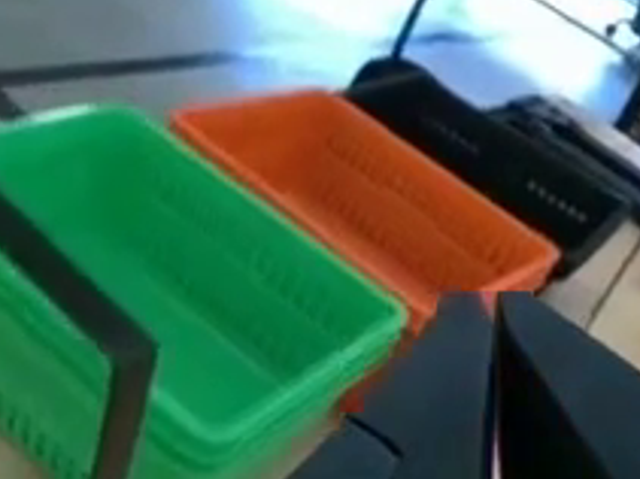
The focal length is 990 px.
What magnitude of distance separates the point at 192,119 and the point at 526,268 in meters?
0.159

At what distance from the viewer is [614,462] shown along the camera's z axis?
67 mm

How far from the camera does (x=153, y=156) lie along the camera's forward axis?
40.6 cm

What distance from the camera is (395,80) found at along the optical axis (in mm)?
587

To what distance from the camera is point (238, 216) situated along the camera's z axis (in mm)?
390

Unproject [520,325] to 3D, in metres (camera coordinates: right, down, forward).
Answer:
(0.019, 0.008, 0.095)

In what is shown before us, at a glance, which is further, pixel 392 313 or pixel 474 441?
pixel 392 313

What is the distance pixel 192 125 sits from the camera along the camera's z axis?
1.403 feet

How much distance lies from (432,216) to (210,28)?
9.358 feet

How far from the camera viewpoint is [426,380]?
8.3 centimetres

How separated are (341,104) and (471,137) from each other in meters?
0.119

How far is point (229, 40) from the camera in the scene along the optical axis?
3.215 metres

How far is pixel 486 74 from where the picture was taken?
3.596 m

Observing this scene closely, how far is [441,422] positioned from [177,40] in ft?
10.129

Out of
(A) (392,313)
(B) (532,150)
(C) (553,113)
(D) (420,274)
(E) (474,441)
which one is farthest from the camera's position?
(C) (553,113)

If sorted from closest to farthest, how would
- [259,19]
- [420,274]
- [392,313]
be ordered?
[392,313] → [420,274] → [259,19]

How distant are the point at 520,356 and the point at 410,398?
14mm

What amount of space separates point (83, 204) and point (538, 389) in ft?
1.164

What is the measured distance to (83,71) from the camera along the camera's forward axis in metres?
2.664

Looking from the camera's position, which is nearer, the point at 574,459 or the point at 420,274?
the point at 574,459

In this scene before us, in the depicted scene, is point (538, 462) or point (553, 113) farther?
point (553, 113)

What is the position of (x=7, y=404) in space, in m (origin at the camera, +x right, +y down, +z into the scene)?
(-0.102, 0.054, 0.336)

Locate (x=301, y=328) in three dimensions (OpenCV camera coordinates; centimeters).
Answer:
(-0.6, 3.3, 38.0)
